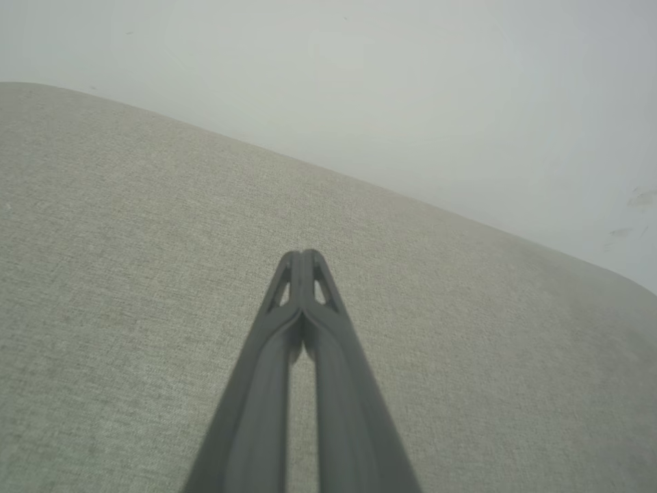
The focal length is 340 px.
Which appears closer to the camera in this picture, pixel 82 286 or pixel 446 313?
pixel 82 286

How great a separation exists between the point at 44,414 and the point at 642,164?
95.2 cm

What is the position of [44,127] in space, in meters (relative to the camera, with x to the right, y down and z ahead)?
(-0.279, -0.117, 0.309)

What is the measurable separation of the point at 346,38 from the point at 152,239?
0.467m

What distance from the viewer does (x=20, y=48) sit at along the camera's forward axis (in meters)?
0.540

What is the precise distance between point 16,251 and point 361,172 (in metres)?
0.557

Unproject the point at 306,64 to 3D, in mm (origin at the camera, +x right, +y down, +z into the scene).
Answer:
(-36, -307, 551)

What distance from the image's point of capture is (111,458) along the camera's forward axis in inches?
5.68

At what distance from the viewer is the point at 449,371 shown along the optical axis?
250mm

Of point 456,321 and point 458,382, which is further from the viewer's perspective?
point 456,321

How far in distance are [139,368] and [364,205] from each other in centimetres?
29.7

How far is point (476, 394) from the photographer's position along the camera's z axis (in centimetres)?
24.4

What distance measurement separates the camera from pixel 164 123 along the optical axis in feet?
1.356

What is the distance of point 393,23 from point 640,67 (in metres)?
0.442

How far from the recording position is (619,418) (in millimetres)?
278

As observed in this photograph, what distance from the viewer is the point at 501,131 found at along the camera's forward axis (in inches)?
24.58

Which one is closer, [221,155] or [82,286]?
[82,286]

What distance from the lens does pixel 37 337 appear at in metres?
0.166

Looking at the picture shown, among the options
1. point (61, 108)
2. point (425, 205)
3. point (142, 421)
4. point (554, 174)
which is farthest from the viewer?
point (554, 174)

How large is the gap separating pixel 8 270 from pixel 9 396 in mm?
80

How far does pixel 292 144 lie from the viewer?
0.633 m

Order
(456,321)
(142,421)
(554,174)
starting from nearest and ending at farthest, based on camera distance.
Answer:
1. (142,421)
2. (456,321)
3. (554,174)

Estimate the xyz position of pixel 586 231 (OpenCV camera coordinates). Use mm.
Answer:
(585, -35, 761)
